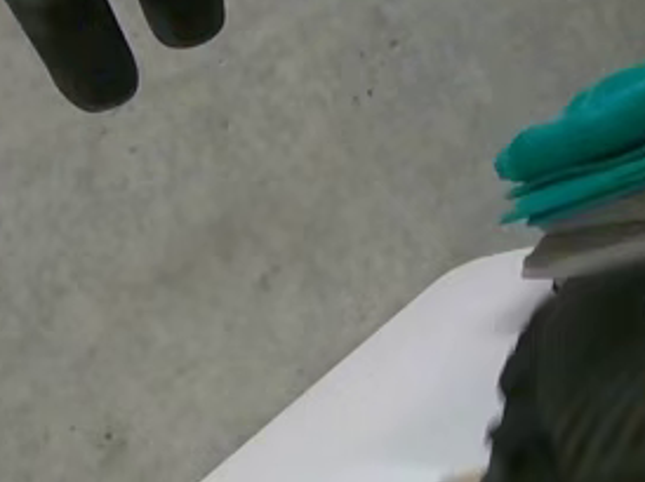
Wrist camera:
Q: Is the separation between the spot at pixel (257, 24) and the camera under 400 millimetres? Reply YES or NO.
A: NO.
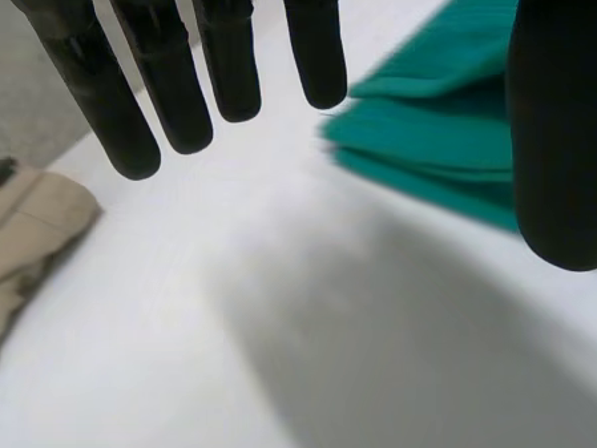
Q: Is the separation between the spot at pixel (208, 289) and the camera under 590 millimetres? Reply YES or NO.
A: YES.
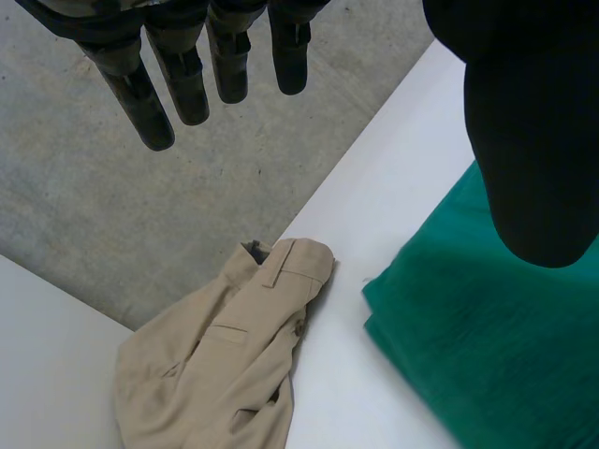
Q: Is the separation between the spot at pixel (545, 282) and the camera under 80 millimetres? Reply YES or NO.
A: NO.
